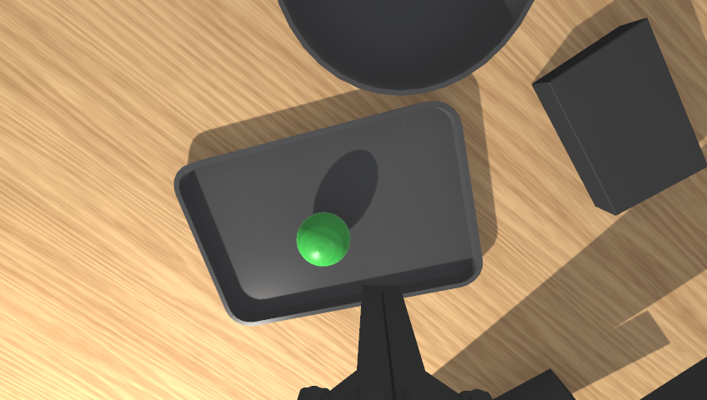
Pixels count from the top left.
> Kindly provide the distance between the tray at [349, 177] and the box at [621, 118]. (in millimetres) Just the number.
194
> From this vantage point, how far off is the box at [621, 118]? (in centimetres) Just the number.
21.3
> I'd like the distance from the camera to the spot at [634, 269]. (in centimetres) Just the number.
27.1
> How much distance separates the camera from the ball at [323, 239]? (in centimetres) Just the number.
22.8
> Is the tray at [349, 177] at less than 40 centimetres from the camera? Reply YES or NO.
YES.
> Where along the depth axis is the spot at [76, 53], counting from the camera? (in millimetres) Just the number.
240
